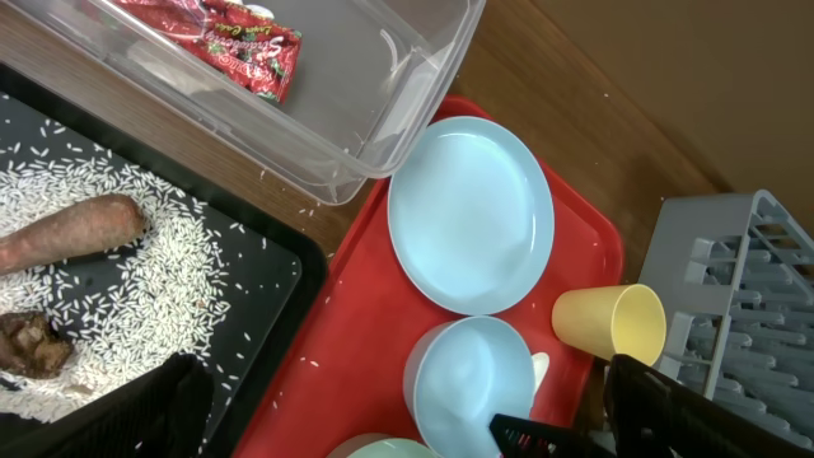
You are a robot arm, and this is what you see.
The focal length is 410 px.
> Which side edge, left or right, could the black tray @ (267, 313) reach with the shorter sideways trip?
Left
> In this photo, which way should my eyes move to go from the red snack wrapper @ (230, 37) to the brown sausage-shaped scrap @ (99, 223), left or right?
Left
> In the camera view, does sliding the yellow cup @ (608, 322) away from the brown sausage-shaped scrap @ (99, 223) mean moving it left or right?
Right
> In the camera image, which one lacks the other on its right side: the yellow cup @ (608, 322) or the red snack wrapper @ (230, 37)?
The yellow cup
